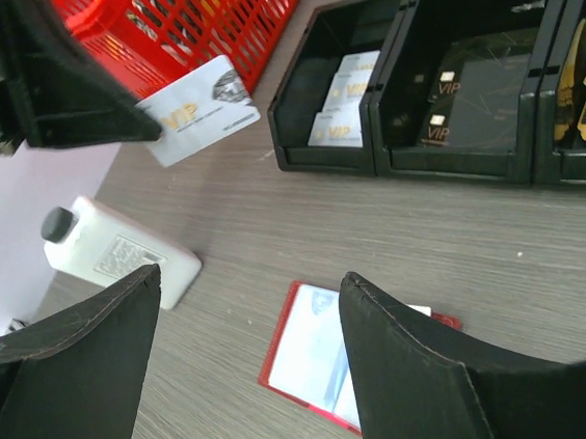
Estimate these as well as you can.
(1) Suppose the picture is reflected across a vertical line. Would the white bottle seen at (95, 244) then sit to the right or left of the pale credit card seen at (206, 106)?
Solution: right
(2) If the photo is revealed on screen with an upward wipe, which of the pale credit card seen at (206, 106) or the white bottle seen at (95, 244) shows up first?
Solution: the white bottle
(3) If you edit the photo so the pale credit card seen at (206, 106) and the white bottle seen at (95, 244) trade places, would the pale credit card seen at (206, 106) then be on the left or right of the white bottle seen at (95, 244)?
Solution: left
